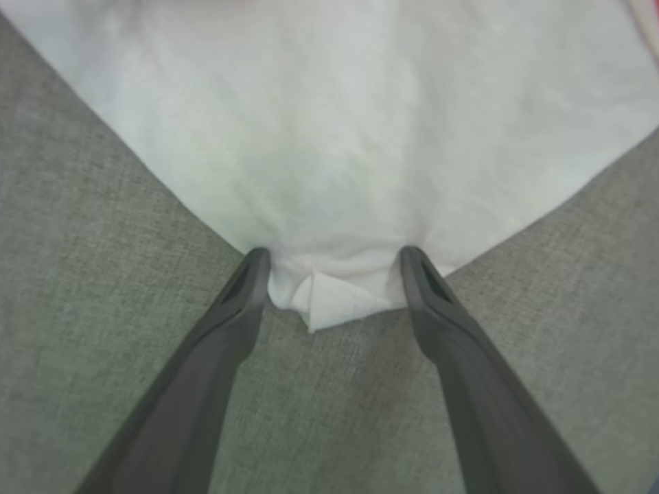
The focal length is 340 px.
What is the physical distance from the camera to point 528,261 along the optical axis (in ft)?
0.355

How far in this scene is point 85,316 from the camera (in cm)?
9.9

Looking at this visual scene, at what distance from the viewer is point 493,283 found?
0.110m

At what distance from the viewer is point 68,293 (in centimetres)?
9.7

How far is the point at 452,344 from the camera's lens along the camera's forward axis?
0.076m

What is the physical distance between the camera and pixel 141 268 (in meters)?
0.100

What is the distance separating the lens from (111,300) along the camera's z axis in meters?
0.100

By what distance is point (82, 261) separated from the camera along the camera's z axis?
97 millimetres

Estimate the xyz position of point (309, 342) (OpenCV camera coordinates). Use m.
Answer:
(-0.006, 0.031, 0.108)

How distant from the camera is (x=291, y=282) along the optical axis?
0.106m

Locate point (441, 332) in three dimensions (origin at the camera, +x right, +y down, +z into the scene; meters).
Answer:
(0.026, 0.020, 0.080)

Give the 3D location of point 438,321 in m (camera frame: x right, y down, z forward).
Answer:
(0.026, 0.018, 0.081)
